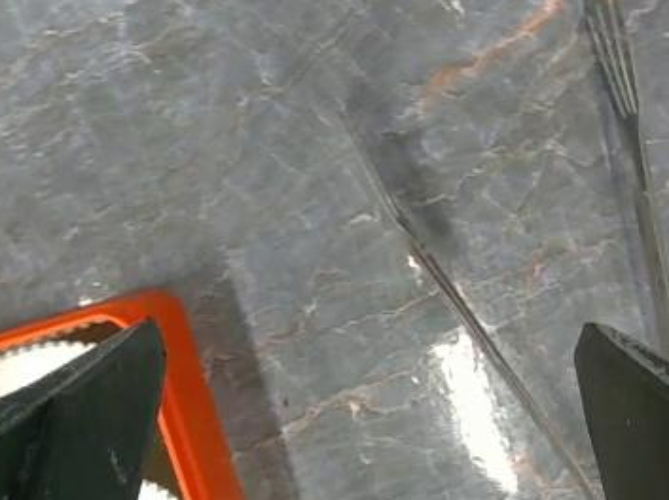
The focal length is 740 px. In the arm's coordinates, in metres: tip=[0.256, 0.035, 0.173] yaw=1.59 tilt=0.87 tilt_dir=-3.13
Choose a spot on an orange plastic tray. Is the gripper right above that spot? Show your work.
Orange plastic tray: pixel (188, 425)
Spot straight below the gripper: (372, 288)
Gap right in the image ≈ -0.066 m
Gap up in the image ≈ -0.045 m
Image right, in the arm's axes = (cos(yaw), sin(yaw)) = (cos(1.59), sin(1.59)) = (-0.019, 1.000)
Image up, in the arm's axes = (-sin(yaw), cos(yaw)) = (-1.000, -0.019)
Move = gap right × image right + gap up × image up = -0.066 × (-0.019, 1.000) + (-0.045) × (-1.000, -0.019) = (0.046, -0.065) m
Goal = tip + move = (0.256, 0.035) + (0.046, -0.065) = (0.302, -0.030) m
Distance to move = √(0.046² + (-0.065)²) = 0.080 m
Lined up (within 0.02 m)? 0.080 ≥ 0.02, so no
